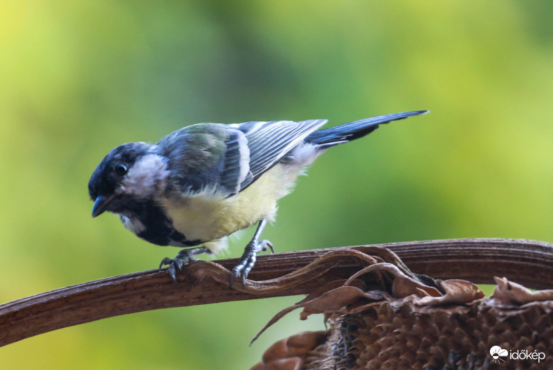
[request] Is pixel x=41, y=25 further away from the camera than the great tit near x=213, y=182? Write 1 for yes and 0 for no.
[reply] 1
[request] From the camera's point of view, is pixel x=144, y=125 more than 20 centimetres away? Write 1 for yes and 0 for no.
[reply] 1
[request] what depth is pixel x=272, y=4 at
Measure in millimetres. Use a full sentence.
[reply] Pixel x=272, y=4 has a depth from the camera of 358 millimetres.
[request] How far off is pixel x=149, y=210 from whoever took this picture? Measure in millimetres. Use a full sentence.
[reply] In this image, the depth of pixel x=149, y=210 is roughly 284 millimetres.
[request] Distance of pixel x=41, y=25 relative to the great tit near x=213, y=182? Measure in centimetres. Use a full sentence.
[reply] Pixel x=41, y=25 lies at a distance from the great tit near x=213, y=182 of about 12.4 centimetres.
